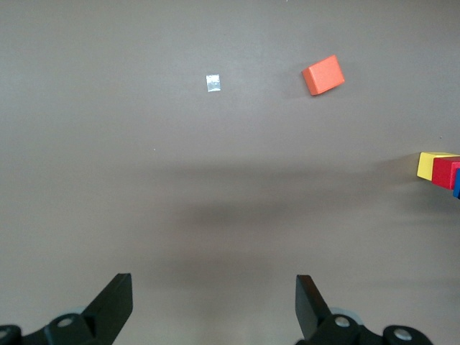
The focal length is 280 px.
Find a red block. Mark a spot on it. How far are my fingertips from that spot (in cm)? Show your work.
Where the fingertips would meet: pixel (214, 280), depth ≈ 16.4 cm
Red block: pixel (446, 165), depth ≈ 47.3 cm
Forward = object depth - fingertip depth = 47.3 - 16.4 = 30.9 cm
Right of the fingertips ≈ 37.8 cm
Down from the fingertips ≈ -7.9 cm
Distance = √(forward² + right² + down²) = √(30.9² + 37.8² + (-7.9)²) = 49.5 cm
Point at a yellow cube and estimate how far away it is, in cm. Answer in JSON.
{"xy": [427, 157], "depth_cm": 53.2}
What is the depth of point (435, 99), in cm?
52.7
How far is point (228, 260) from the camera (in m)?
0.60
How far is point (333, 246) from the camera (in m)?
0.59
